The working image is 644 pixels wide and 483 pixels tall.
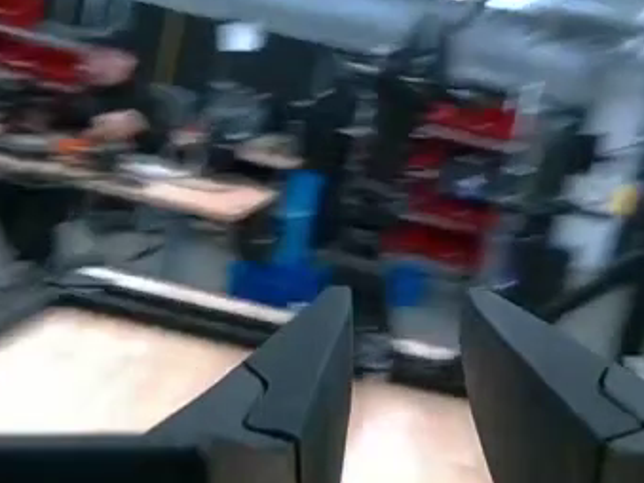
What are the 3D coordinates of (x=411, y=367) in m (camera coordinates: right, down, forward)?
(0.114, 0.159, 0.781)

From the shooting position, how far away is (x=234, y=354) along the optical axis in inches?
30.02

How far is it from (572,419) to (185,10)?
4.694 metres

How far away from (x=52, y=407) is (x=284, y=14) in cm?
418.6

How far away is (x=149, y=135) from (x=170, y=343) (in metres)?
2.045

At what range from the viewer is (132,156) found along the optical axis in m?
2.461

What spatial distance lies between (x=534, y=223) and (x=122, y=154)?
256.3 centimetres

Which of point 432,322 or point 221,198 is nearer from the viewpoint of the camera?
point 221,198

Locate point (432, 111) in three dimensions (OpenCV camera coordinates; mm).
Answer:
(130, -153, 712)

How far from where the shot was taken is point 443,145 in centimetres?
407.7

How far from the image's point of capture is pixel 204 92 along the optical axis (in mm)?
4107

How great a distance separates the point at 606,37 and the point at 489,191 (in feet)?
5.032

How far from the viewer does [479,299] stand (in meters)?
0.096

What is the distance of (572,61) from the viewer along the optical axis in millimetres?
4362

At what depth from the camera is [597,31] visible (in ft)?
14.069

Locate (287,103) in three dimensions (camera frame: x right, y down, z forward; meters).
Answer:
(-0.226, -0.937, 4.158)

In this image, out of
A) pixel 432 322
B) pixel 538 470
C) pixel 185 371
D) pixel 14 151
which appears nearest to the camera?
pixel 538 470

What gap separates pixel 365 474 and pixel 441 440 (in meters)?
0.131

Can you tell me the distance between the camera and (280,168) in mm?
3686

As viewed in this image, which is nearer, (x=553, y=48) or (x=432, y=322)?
(x=432, y=322)

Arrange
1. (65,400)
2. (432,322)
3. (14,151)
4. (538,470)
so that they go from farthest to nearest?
(432,322), (14,151), (65,400), (538,470)

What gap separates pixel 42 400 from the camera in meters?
0.566
